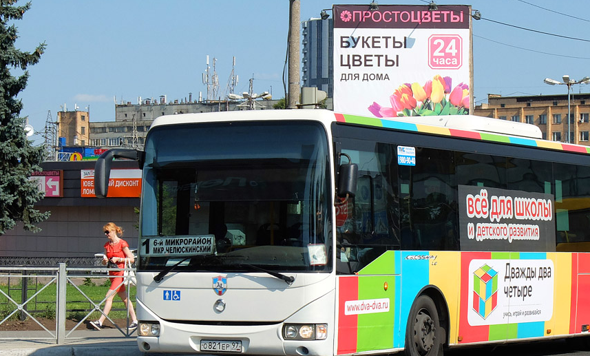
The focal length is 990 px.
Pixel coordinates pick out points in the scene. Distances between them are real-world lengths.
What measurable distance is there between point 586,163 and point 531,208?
1.85 metres

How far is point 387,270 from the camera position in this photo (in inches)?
432

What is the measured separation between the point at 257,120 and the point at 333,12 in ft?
56.1

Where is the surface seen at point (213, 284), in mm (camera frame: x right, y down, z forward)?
(-861, 1116, 10476)

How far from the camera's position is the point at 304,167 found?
10.3 meters

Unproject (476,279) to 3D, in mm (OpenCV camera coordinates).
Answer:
(2301, 1291, 12446)

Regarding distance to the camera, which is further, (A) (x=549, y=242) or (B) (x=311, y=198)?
(A) (x=549, y=242)

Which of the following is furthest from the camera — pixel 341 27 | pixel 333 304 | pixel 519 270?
pixel 341 27

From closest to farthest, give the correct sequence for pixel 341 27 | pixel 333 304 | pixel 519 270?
1. pixel 333 304
2. pixel 519 270
3. pixel 341 27

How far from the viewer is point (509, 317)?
13042 mm

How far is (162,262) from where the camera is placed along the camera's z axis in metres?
10.8

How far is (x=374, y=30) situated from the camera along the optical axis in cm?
2724

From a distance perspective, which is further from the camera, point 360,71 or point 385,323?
point 360,71

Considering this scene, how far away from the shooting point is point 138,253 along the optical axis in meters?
11.0

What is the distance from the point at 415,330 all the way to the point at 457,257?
4.03 feet

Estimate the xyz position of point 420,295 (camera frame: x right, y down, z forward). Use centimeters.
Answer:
(148, 138, 1157)

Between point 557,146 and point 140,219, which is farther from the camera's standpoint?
point 557,146

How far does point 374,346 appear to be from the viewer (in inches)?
423

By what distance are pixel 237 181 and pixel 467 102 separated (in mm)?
17458

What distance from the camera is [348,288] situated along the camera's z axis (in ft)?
34.2

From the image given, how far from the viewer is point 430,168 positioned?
11872 mm

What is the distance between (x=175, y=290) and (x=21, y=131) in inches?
1039

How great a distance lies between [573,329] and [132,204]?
3027 centimetres
